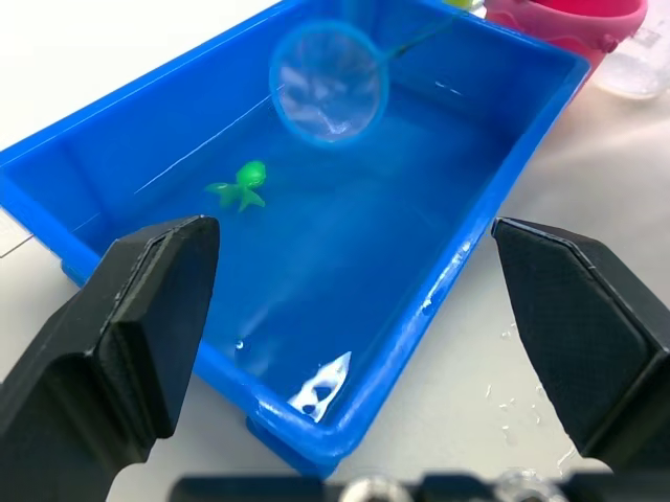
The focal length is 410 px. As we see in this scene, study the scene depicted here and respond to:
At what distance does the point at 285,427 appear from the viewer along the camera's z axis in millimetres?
119

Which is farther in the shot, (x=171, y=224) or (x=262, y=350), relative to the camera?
(x=262, y=350)

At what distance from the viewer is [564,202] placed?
30.4 centimetres

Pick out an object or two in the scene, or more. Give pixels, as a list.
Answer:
- clear cup [638, 76]

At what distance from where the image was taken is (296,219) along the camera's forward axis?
24.4cm

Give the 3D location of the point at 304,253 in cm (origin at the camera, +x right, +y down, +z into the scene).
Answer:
(-1.6, 0.2, 23.1)

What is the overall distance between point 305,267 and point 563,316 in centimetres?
16.4

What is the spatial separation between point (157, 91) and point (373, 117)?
12.5 centimetres

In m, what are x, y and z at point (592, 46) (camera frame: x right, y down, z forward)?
(0.178, -0.139, 0.278)

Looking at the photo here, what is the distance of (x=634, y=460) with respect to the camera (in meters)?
0.060

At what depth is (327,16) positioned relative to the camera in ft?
0.935

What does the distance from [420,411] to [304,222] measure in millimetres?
121

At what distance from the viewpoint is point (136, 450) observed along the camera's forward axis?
6.4cm

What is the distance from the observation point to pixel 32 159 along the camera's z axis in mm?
171

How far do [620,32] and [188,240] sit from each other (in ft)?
1.074

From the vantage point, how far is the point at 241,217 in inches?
9.48

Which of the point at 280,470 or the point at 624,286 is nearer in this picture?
the point at 624,286
